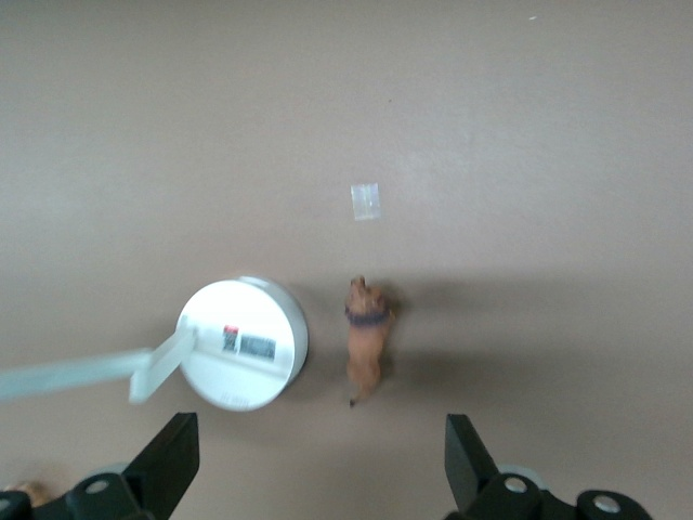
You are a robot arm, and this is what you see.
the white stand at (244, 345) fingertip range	228 millimeters.
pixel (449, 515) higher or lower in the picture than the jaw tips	Lower.
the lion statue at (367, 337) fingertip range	156 millimeters.
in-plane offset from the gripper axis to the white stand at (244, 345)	85 millimeters to the left / 28 millimeters down.
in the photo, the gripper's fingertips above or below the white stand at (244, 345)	Below.
